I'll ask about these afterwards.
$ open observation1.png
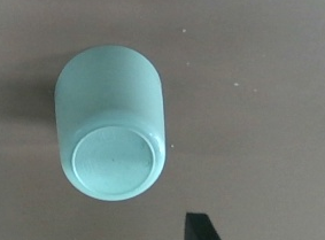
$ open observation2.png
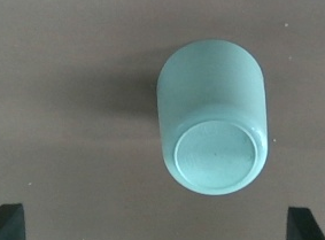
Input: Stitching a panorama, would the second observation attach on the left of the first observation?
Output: Yes.
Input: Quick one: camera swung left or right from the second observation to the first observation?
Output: Right.
